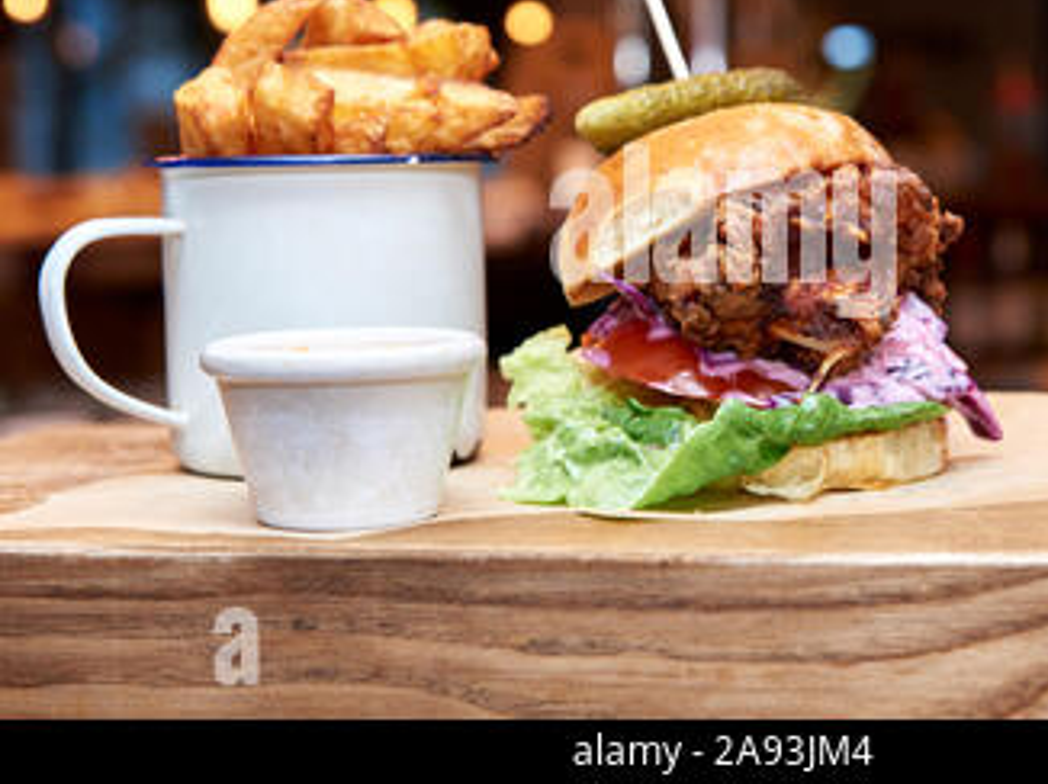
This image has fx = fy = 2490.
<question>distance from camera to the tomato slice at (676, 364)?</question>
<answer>66 cm</answer>
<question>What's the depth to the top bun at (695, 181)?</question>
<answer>64 cm</answer>
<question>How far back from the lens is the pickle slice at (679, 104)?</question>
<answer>67 cm</answer>
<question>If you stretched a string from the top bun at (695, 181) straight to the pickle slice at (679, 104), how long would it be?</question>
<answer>4 cm</answer>
